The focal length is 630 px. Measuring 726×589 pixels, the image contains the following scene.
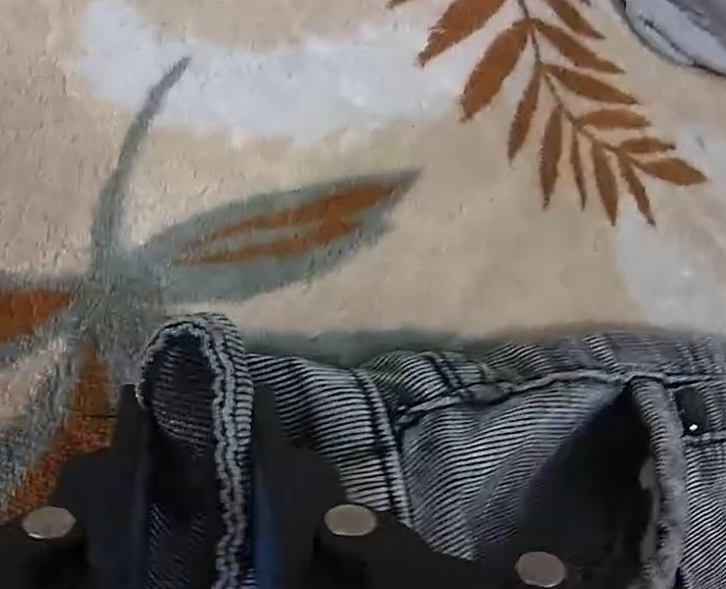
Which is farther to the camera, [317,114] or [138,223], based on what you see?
[317,114]

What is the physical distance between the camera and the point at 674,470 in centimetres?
13.6

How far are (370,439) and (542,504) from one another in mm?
51

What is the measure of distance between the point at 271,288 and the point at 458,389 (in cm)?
4.8

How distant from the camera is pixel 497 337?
163 millimetres

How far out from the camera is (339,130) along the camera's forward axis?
160mm

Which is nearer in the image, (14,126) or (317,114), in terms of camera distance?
(14,126)

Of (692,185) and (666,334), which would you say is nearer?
(666,334)

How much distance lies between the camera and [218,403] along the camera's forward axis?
0.11 metres

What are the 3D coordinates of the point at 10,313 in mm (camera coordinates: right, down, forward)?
(-74, 5, 118)

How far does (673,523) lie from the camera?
0.13 m

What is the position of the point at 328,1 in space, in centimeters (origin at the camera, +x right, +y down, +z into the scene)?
(-0.7, -8.6, 17.1)

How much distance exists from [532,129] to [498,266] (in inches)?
2.00

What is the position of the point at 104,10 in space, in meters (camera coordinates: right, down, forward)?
(-0.066, -0.076, 0.143)

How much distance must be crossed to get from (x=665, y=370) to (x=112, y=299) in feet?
0.49

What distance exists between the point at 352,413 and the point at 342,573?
4.7cm

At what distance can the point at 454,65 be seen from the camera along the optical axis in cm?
18.2

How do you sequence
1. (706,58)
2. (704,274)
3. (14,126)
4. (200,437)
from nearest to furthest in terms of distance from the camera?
(200,437) < (14,126) < (704,274) < (706,58)

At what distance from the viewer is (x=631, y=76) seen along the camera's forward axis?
228mm

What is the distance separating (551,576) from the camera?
0.247 ft

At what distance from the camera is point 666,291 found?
20.4 centimetres

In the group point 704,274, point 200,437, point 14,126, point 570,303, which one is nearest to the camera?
point 200,437
